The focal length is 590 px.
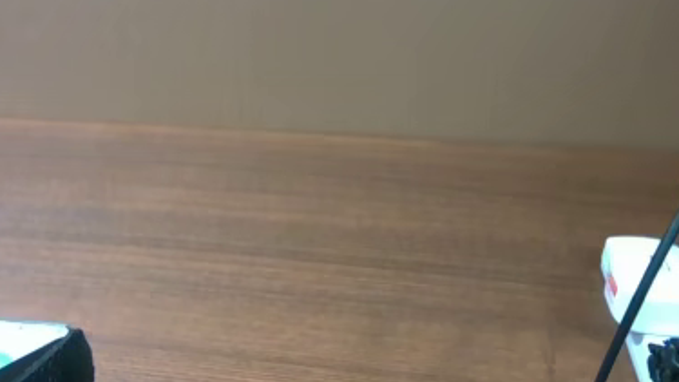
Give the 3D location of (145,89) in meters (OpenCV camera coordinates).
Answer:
(-0.215, -0.114, 0.663)

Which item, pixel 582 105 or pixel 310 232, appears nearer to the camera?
pixel 310 232

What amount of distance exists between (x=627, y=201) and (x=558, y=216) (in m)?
0.07

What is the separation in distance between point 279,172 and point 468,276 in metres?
0.23

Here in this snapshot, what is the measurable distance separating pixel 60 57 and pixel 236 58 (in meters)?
0.20

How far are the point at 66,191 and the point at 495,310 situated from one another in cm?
39.3

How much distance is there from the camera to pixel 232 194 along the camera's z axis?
534 millimetres

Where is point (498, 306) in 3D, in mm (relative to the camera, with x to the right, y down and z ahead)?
(107, 77, 393)

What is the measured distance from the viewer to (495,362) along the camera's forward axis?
349 mm

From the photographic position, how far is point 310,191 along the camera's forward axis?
1.762ft

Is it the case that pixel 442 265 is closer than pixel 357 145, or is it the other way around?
pixel 442 265

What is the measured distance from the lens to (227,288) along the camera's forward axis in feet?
1.37

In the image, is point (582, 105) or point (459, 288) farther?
point (582, 105)

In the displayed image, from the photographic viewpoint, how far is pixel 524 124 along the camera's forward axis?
61.2 centimetres

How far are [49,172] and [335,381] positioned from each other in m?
0.39

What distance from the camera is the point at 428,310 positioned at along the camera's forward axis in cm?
39.1

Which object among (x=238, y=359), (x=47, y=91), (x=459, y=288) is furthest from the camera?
(x=47, y=91)

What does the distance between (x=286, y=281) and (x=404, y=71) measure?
28.2 cm

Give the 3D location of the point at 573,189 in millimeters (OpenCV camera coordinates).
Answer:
(217, -2, 532)

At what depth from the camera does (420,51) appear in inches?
23.31

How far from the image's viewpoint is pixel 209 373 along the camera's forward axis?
35.0cm

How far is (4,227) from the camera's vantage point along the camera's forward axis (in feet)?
1.63

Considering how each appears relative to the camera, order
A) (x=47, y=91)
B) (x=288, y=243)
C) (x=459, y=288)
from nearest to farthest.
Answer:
(x=459, y=288), (x=288, y=243), (x=47, y=91)
